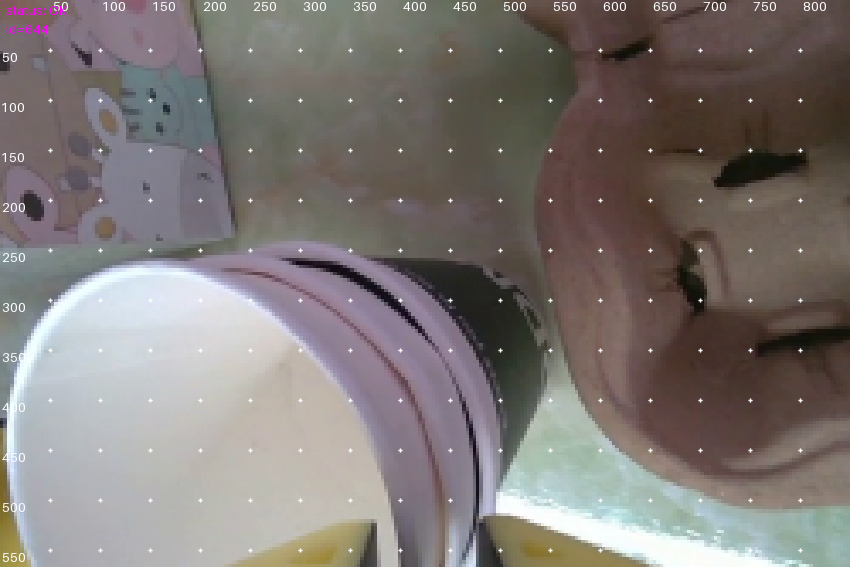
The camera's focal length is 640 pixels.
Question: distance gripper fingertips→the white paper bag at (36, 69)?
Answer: 191 mm

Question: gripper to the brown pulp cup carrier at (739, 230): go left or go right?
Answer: right

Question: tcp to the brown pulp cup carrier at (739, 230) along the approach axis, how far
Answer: 93 mm

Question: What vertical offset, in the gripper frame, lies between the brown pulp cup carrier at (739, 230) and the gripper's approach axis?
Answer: up by 17 mm

